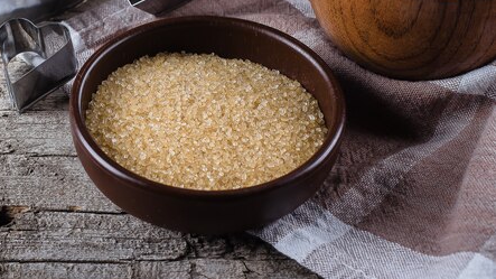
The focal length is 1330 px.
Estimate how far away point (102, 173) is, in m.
0.484
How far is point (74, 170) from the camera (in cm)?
52.9
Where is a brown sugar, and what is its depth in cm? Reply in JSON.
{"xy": [205, 120], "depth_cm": 51.8}
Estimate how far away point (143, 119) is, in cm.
51.9
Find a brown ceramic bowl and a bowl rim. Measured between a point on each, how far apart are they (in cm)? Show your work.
Brown ceramic bowl: at (208, 201), depth ≈ 47.0 cm
Bowl rim: at (204, 193), depth ≈ 47.0 cm
Offset in the image plane ≈ 0.3 cm
Depth offset = 47.0 - 47.0 = 0.0 cm
Distance = sqrt(offset in the image plane^2 + depth offset^2) = sqrt(0.3^2 + 0.0^2) = 0.3 cm
